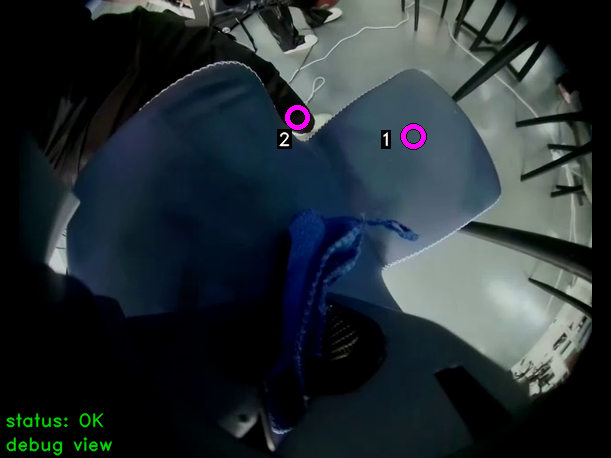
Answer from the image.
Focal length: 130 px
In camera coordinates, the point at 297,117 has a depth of 56.0 centimetres.
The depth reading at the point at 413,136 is 21.3 centimetres.
